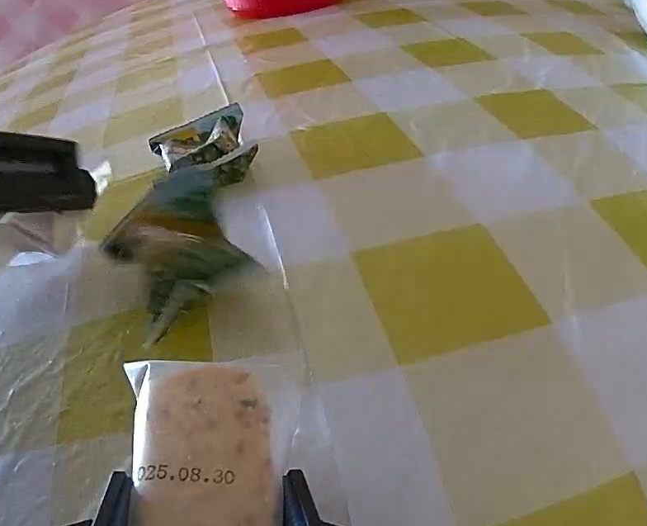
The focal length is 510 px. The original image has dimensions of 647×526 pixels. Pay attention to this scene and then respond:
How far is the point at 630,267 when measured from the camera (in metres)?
0.174

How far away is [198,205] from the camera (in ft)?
0.655

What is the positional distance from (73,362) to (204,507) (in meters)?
0.094

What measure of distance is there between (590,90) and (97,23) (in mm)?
745

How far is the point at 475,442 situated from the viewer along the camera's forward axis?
13.0 cm

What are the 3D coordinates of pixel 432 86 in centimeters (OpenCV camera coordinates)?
(7.3, -11.2, 30.5)

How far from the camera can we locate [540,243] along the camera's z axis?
0.187 metres

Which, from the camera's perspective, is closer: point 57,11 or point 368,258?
point 368,258

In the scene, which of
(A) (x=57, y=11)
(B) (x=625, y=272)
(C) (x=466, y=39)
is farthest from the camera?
(A) (x=57, y=11)

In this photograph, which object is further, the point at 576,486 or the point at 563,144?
the point at 563,144

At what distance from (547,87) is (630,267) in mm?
170

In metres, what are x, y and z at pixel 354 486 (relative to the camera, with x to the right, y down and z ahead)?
(0.010, 0.057, 0.124)

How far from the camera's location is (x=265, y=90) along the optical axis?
1.086ft

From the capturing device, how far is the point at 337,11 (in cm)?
47.5

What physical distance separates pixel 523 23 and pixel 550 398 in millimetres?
393

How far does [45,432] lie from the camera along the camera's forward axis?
14.4cm

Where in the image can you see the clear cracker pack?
(205, 466)

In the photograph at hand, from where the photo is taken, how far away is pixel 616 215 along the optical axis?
0.197 metres
